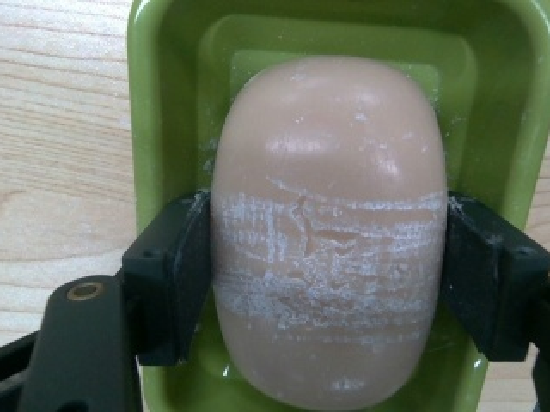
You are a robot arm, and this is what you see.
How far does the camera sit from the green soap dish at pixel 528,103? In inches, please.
3.1 inches
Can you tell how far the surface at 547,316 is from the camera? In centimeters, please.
6.3 centimeters
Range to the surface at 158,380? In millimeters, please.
102 millimeters
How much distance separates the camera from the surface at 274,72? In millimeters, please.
76 millimeters
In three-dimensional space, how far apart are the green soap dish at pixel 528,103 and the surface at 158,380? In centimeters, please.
11.4 centimeters
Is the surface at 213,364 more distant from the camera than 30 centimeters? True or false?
False
